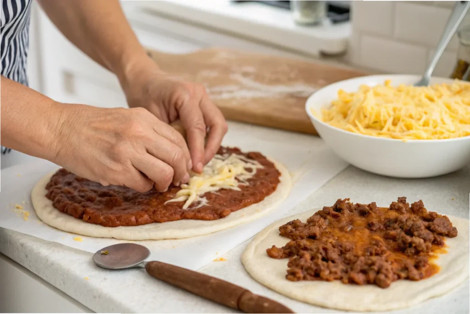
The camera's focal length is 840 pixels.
1. Between the pizza dough round at (157, 227) and the wooden cutting board at (255, 84), which is nearer the lens? Answer in a sentence.
Between the wooden cutting board at (255, 84) and the pizza dough round at (157, 227), the lens is nearest to the pizza dough round.
2. In the real world, how long is the pizza dough round at (157, 227)? Use meters. Answer in a sentence.
At full length, the pizza dough round at (157, 227) measures close to 0.281 metres.
